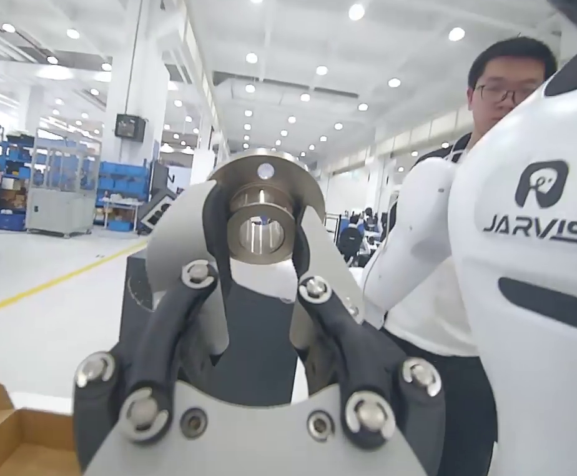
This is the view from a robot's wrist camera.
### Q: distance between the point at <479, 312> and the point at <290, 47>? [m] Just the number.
6.84

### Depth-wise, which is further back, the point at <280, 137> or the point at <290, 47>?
point at <280, 137>

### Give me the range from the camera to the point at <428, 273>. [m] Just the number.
0.51

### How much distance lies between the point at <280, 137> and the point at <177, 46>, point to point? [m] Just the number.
3.41

